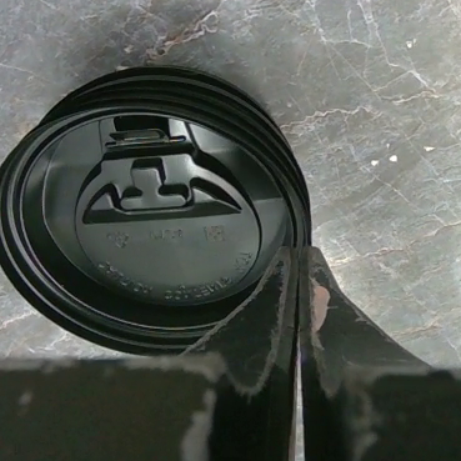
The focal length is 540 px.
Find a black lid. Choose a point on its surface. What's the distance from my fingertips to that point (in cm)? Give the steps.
Where the fingertips would meet: pixel (298, 255), depth ~ 14.9 cm
Black lid: pixel (148, 201), depth ~ 16.8 cm
Ahead = object depth - fingertip depth = 16.8 - 14.9 = 1.9 cm
Right of the fingertips ~ -4.7 cm
Down from the fingertips ~ -1.4 cm
Total distance = sqrt(ahead**2 + right**2 + down**2) = sqrt(1.9**2 + (-4.7)**2 + (-1.4)**2) = 5.3 cm
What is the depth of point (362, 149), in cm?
20.4
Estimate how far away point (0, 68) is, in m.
0.180
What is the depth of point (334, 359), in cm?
7.4
